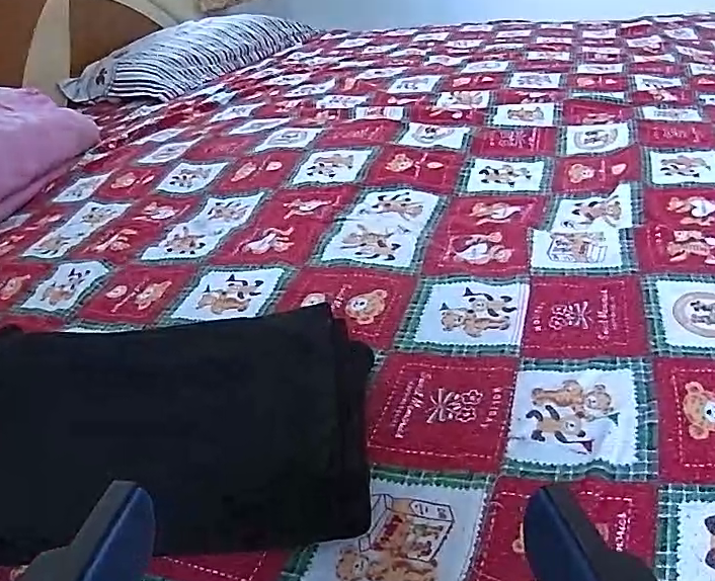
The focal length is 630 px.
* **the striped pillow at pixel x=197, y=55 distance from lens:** 1.308 metres
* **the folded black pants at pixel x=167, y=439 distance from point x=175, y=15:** 1.678 metres
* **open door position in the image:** no open door visible
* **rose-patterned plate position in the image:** not in frame
